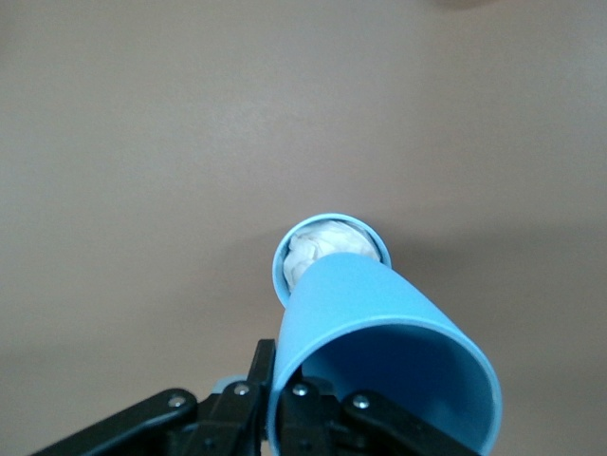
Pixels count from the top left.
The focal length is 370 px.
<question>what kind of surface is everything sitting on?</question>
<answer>a plain, smooth greyish-beige surface</answer>
<question>what's the real distance the surface at x=263, y=76 to the blue cup @ x=379, y=356
(in centimetres) Reply in plain English.</question>
<answer>approx 26.0cm</answer>
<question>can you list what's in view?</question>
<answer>two light blue cups, some crumpled white material, a black gripper</answer>
<question>Who's closer to the camera, the surface at x=460, y=436 or the surface at x=10, y=333? Reply in plain English.</question>
<answer>Looks like the surface at x=460, y=436.</answer>
<question>Depth of the blue cup @ x=379, y=356 from the viewer? (in centimetres) Reply in plain English.</question>
<answer>That's 19.5cm.</answer>
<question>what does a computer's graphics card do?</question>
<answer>it handles the work of drawing images and video for the screen.</answer>
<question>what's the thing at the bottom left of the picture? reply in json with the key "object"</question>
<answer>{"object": "black gripper finger with screws"}</answer>
